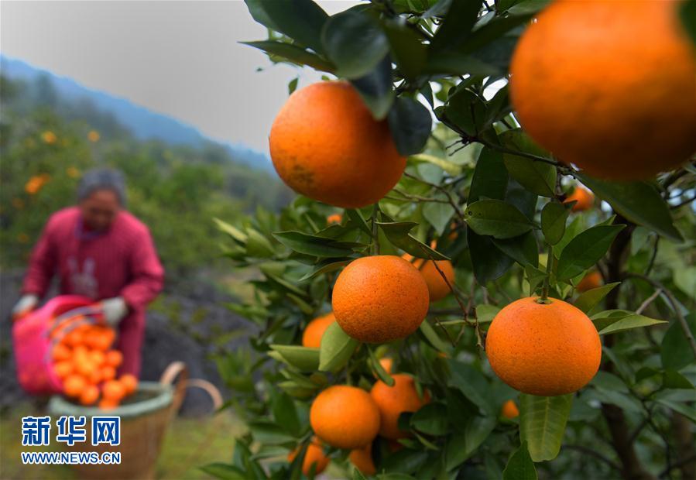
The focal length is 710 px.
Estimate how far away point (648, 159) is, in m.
0.374
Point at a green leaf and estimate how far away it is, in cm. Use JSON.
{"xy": [636, 204], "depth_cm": 40.2}
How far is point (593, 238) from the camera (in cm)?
44.4
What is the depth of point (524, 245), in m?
0.449
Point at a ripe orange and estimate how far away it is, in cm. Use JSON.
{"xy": [334, 146], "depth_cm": 39.8}
